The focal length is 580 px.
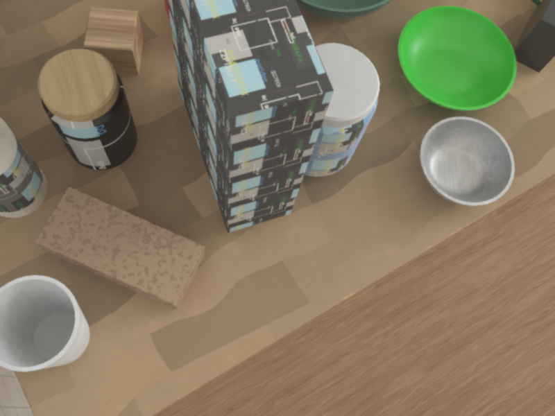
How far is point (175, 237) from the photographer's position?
1.657 feet

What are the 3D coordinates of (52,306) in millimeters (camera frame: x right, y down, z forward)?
(-188, 82, 481)

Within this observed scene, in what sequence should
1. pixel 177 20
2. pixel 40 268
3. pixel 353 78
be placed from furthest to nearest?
pixel 40 268, pixel 353 78, pixel 177 20

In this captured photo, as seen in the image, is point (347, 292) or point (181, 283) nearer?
point (181, 283)

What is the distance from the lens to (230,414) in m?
1.310

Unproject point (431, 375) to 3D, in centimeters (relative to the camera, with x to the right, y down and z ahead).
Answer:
(37.0, 40.2, 138.1)

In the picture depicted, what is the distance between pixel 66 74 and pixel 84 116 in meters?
0.038

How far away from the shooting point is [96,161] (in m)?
0.522

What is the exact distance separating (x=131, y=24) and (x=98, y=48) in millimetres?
39

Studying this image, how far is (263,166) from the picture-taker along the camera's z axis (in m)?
0.411

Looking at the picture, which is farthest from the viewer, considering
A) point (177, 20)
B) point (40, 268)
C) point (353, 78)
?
point (40, 268)

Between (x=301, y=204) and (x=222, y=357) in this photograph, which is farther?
(x=301, y=204)

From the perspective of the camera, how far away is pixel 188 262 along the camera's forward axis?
49.9 centimetres

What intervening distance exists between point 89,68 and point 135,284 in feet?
0.593

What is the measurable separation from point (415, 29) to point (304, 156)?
0.277 metres

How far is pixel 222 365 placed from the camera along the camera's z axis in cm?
49.8

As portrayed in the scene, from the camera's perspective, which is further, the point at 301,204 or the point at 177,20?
the point at 301,204

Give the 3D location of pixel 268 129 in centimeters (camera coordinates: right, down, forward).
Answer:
(-0.6, -4.9, 35.6)

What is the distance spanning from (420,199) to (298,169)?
0.584 feet

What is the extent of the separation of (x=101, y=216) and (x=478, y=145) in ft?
1.220

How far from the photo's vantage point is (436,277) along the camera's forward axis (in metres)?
1.464

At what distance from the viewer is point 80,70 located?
45.7 cm

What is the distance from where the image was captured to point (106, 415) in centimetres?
47.6
